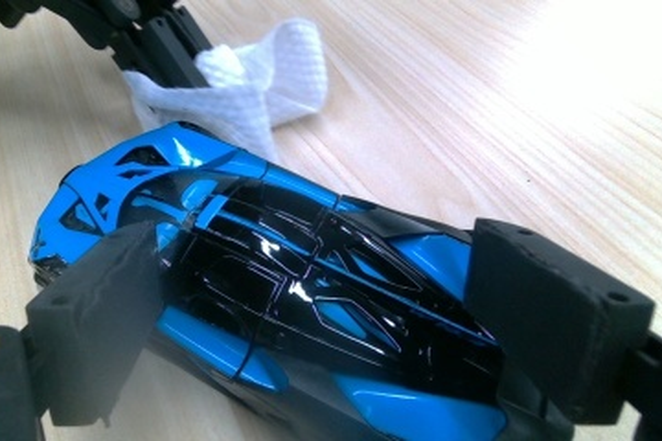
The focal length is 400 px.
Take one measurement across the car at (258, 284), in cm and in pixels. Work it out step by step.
Actual size: about 13.4 cm
Opposite edges: (51, 204), (498, 378)
Size in the image = sqrt((498 - 51)^2 + (378 - 204)^2) = 480 px
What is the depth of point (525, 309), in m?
0.069
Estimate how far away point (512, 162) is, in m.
0.163
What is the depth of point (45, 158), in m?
0.164
